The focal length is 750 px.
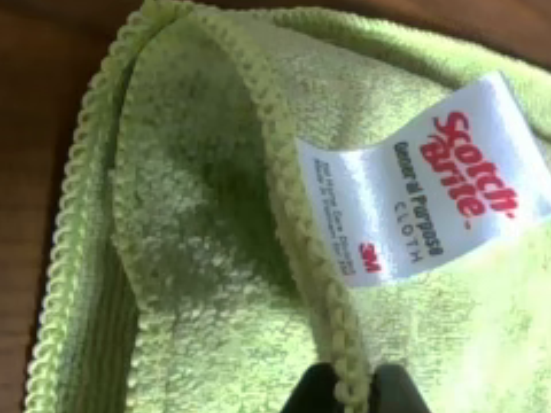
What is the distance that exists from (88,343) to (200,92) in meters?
0.048

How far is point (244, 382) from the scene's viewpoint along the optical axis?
14.7 cm

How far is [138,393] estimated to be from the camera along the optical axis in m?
0.138

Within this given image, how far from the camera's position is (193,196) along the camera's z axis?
0.140m

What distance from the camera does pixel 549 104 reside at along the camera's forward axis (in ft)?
0.739

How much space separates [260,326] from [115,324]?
0.088 ft

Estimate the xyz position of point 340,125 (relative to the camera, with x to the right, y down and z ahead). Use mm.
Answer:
(13, -16, 148)

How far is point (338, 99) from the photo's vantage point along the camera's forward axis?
149 mm

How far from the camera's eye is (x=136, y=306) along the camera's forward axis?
0.461ft

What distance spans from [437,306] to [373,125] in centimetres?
5.1

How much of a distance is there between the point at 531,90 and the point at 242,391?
5.10 inches

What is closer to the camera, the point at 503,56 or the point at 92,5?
the point at 92,5

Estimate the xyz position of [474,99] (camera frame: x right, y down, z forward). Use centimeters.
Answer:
(3.8, -2.1, 14.0)

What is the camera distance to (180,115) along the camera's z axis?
13.6 centimetres

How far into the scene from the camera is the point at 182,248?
140 millimetres

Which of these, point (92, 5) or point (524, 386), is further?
point (524, 386)

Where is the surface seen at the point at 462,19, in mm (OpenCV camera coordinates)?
(52, -52, 198)

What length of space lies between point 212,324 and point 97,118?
0.142 ft

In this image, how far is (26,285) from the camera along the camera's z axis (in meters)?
0.133
